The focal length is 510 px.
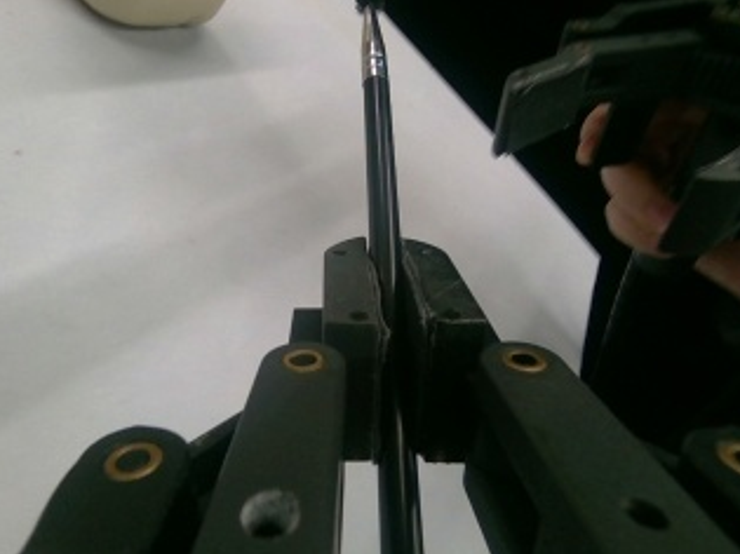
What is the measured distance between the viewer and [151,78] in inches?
8.70

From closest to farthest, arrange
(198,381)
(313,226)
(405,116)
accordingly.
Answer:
(198,381)
(313,226)
(405,116)

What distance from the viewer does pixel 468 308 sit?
0.080 meters

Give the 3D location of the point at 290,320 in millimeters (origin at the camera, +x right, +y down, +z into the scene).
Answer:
(-32, 17, 199)

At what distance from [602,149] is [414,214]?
122 millimetres

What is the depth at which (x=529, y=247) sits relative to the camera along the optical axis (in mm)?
405

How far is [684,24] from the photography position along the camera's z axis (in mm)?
188

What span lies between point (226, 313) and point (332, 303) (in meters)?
0.107

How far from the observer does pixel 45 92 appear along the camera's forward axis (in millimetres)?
178

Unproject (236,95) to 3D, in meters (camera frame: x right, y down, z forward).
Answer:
(-0.070, -0.094, 0.258)

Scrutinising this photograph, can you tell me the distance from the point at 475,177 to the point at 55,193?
1.046ft

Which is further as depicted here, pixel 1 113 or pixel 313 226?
pixel 313 226

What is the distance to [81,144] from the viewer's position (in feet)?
0.578

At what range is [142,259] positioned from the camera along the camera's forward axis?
0.554 ft

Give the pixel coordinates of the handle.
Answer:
[379,172]

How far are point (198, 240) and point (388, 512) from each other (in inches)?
5.46

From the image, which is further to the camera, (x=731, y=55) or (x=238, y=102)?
(x=238, y=102)

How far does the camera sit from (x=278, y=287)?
0.674ft
